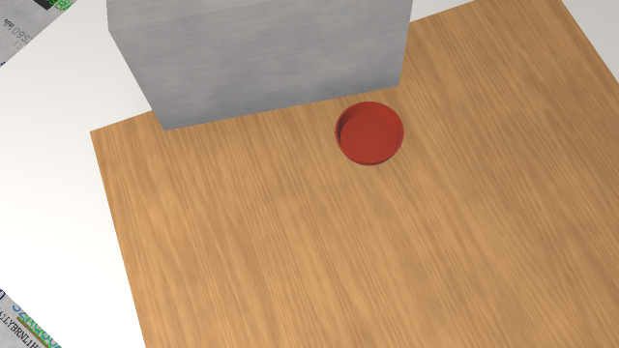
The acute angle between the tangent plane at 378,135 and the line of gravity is 90°.
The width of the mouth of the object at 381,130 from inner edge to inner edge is 5 centimetres.
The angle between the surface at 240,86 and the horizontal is 90°.
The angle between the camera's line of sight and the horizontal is 66°.
